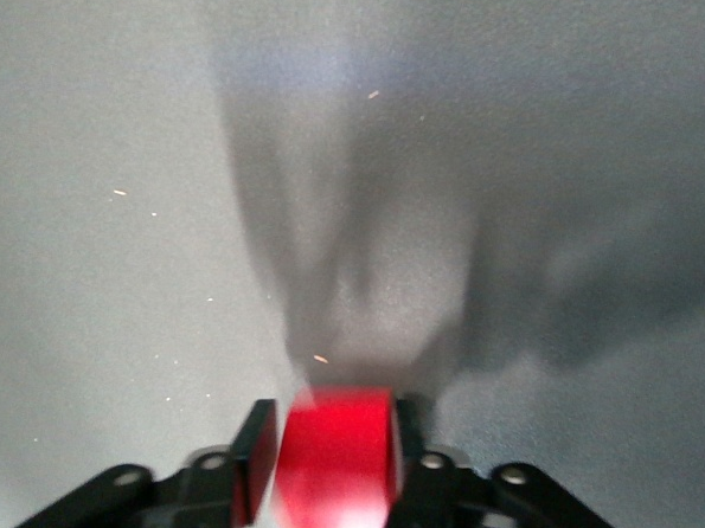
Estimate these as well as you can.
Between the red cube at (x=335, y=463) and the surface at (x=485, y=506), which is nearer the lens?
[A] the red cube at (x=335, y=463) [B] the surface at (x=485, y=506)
B
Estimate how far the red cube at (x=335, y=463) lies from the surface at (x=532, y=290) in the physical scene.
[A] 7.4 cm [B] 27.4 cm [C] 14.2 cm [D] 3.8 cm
A
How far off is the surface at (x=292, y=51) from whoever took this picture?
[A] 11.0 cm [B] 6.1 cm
A
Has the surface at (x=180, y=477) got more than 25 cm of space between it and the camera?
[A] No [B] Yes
A
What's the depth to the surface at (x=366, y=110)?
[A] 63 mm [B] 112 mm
B
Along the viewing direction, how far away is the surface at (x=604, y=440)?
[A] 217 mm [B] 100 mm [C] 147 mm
C
